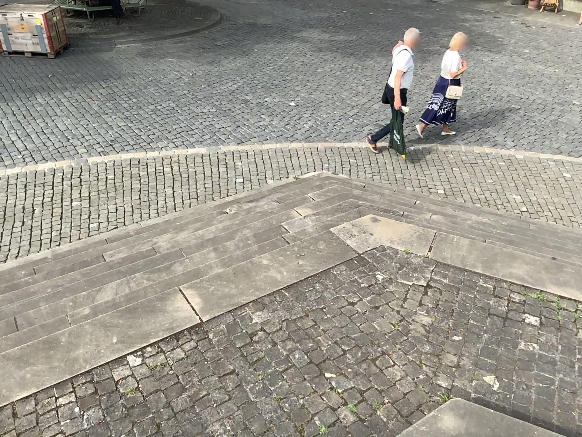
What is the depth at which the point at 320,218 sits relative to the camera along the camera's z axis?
4160 millimetres

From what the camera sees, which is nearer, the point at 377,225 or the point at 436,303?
the point at 436,303

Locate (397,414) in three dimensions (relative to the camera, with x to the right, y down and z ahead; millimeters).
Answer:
(524, 915, 2291)

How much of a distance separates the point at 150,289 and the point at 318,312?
3.81 ft

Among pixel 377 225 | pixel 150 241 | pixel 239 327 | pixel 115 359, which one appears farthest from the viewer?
pixel 150 241

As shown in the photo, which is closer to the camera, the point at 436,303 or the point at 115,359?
the point at 115,359

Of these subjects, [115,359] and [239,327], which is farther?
[239,327]

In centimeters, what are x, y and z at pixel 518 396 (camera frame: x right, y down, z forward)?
(112, 86, 236)

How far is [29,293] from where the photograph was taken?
145 inches

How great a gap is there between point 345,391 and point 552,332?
1.25m

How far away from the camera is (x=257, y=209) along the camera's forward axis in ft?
16.4

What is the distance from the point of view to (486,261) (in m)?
3.23

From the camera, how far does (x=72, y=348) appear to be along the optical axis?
2631 mm

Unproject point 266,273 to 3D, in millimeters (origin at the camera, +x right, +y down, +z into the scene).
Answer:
(-129, 349, 3148)

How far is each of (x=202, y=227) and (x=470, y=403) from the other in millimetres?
3063

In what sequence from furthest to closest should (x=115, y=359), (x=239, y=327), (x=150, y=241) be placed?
1. (x=150, y=241)
2. (x=239, y=327)
3. (x=115, y=359)

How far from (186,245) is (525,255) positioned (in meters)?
2.63

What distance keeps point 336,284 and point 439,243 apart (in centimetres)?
87

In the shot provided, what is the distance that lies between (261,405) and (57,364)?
108 centimetres

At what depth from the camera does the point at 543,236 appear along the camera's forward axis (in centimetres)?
414

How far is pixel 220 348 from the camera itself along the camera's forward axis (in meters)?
2.63

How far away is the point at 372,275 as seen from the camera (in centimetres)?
315

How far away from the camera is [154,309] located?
289 cm
